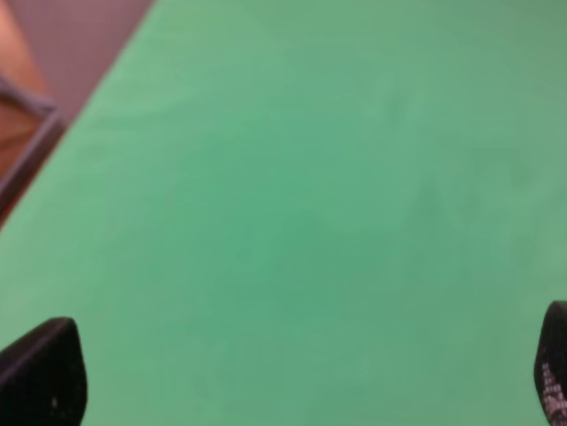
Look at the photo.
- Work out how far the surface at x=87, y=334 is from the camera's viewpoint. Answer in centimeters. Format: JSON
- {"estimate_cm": 33.9}
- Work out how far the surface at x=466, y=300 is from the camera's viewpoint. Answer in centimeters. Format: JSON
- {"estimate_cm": 36.5}
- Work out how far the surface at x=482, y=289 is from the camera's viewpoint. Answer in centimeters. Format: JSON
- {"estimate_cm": 36.9}
